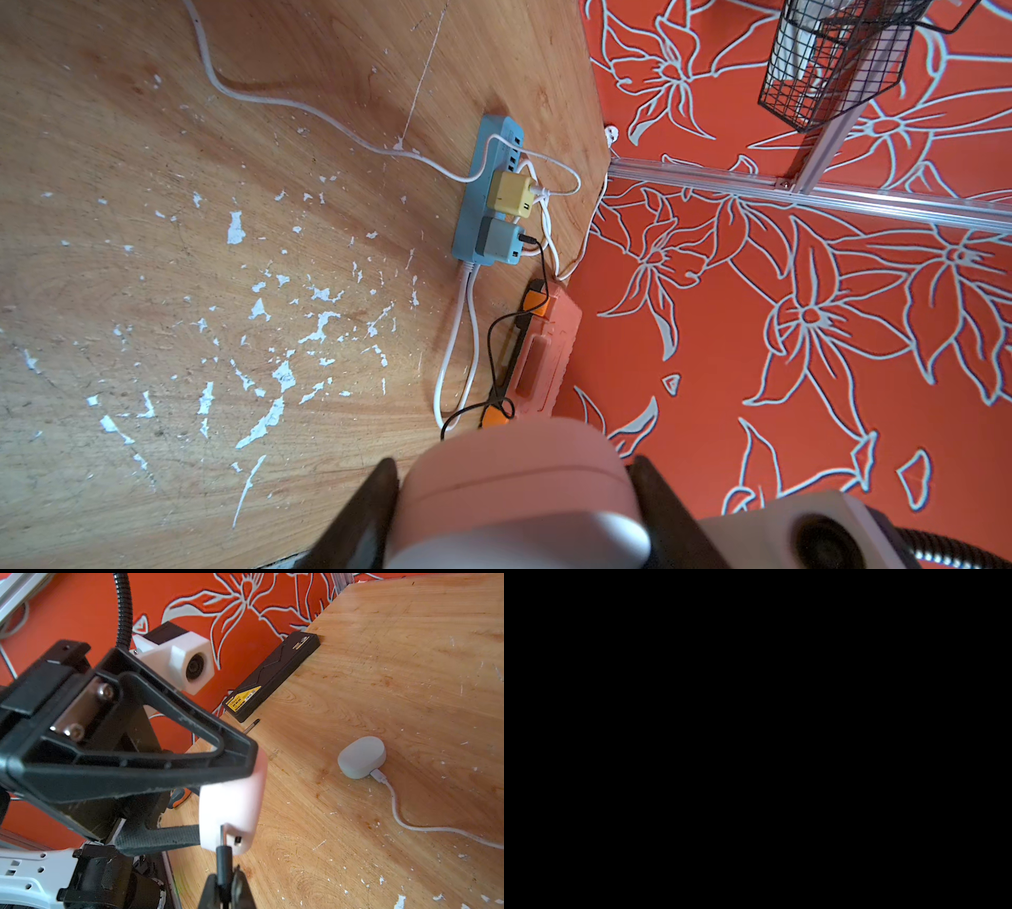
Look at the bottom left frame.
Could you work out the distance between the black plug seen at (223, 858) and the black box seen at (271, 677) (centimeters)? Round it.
51 centimeters.

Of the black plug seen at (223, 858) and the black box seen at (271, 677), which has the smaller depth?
The black plug.

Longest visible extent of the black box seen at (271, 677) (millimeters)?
254 millimeters.

